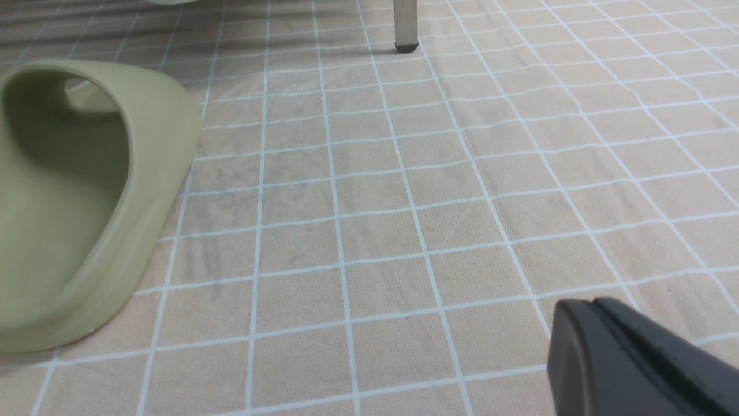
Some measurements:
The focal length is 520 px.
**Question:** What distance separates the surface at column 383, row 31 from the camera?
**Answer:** About 51.5 centimeters.

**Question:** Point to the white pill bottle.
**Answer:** There isn't a white pill bottle in this view.

